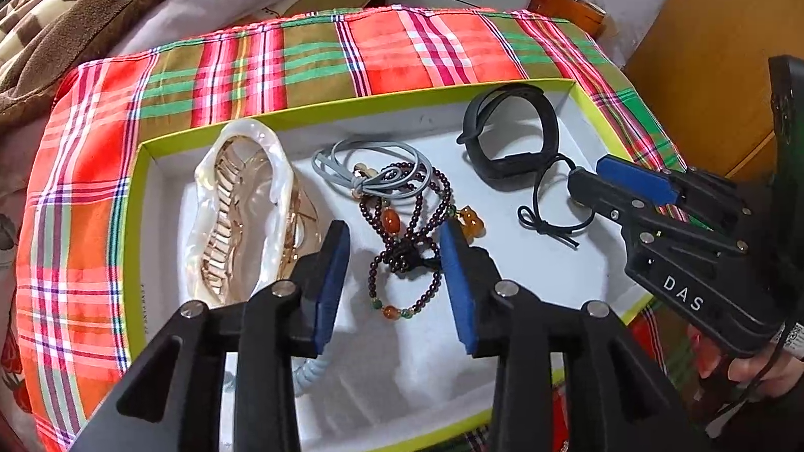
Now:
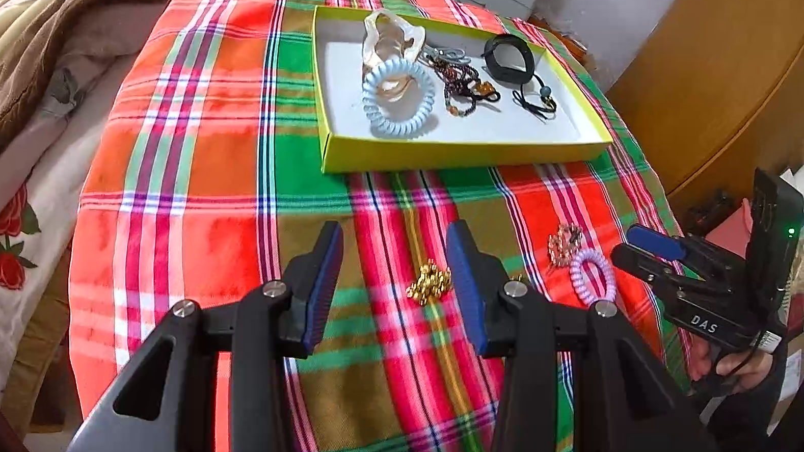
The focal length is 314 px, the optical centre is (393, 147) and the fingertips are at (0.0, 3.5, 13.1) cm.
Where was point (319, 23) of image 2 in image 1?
[158, 161]
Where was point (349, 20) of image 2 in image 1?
[198, 147]
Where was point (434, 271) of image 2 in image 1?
out of view
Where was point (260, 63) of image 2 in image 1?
[103, 252]
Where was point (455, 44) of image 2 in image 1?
[410, 124]
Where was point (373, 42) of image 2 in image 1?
[210, 220]
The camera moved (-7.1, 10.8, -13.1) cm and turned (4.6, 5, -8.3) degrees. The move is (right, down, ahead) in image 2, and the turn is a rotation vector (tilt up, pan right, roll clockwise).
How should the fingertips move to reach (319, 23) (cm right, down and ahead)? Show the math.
Match in image 1: (158, 161)
Lens distortion: too large to triangulate
Depth ≈ 25.1 cm
Right of the camera ≈ -6.4 cm
Down from the camera ≈ -10.8 cm
From the fingertips = (right, down, depth) − fingertips = (-6.4, -10.8, 25.1) − (0.0, 3.5, 13.1) = (-6.4, -14.3, 12.0) cm
Between the fingers? no
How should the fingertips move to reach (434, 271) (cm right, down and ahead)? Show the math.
Match in image 1: out of view, so can't triangulate
Depth ≈ 16.5 cm
Right of the camera ≈ 2.3 cm
Down from the camera ≈ 6.9 cm
From the fingertips = (right, down, depth) − fingertips = (2.3, 6.9, 16.5) − (0.0, 3.5, 13.1) = (2.3, 3.4, 3.4) cm
Between the fingers? no
